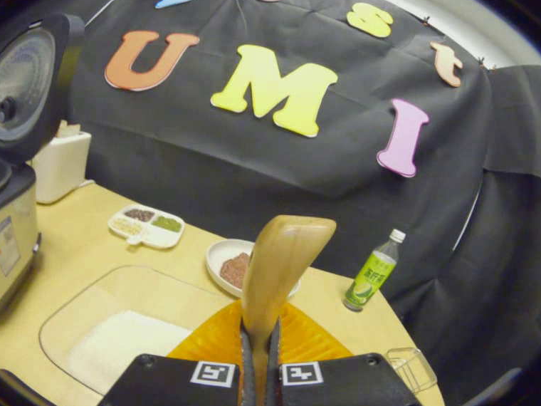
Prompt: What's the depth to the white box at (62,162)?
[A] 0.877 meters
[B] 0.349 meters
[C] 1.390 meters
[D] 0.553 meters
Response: [B] 0.349 meters

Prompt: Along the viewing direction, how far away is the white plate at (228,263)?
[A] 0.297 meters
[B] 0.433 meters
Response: [B] 0.433 meters

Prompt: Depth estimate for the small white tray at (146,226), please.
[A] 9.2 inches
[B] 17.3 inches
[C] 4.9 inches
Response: [B] 17.3 inches

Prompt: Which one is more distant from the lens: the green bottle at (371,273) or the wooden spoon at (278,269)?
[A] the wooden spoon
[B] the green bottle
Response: [B] the green bottle

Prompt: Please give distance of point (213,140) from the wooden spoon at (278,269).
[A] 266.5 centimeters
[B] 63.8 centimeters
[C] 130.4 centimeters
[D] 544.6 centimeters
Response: [B] 63.8 centimeters

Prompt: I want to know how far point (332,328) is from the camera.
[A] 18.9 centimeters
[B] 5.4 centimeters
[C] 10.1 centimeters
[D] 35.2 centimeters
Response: [D] 35.2 centimeters

